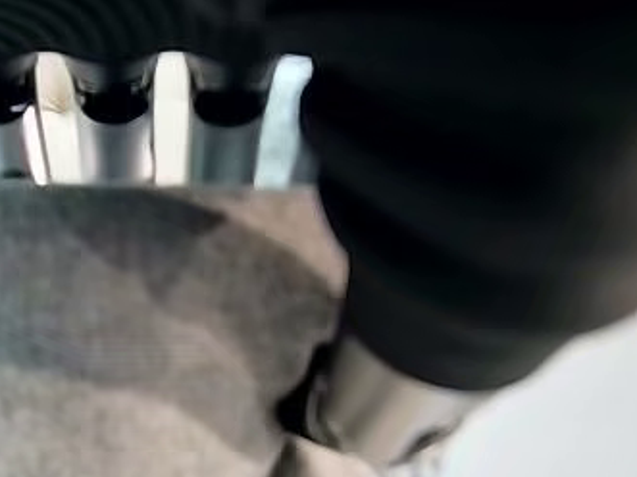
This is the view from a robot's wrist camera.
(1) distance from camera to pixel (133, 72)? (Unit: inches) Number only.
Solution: 4.1
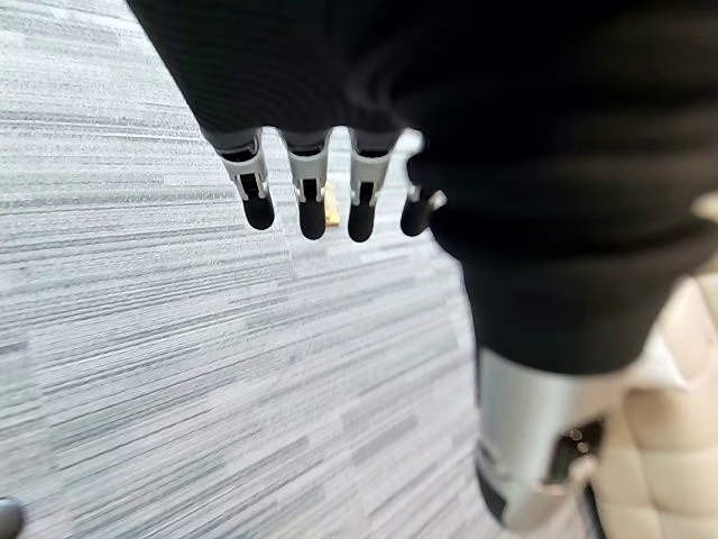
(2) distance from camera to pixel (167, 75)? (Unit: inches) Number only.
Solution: 26.7
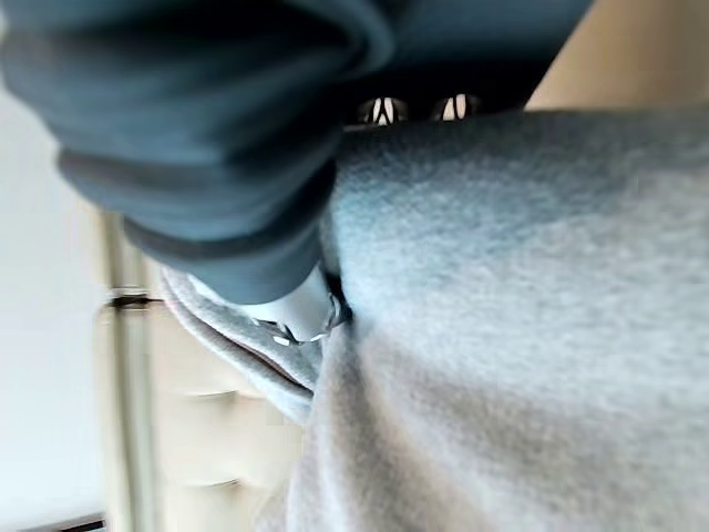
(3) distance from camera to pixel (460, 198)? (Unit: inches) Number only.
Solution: 2.7
